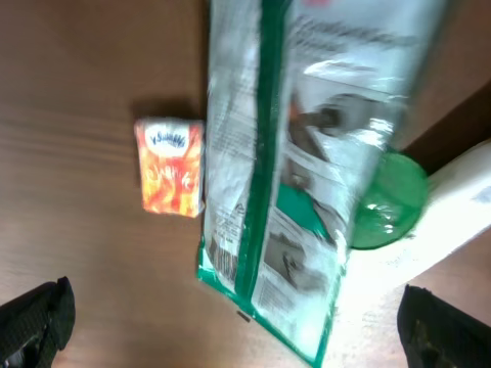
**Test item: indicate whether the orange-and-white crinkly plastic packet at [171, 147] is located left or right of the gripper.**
Left

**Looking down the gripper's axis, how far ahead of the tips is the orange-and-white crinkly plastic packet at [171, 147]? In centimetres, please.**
16.3 centimetres

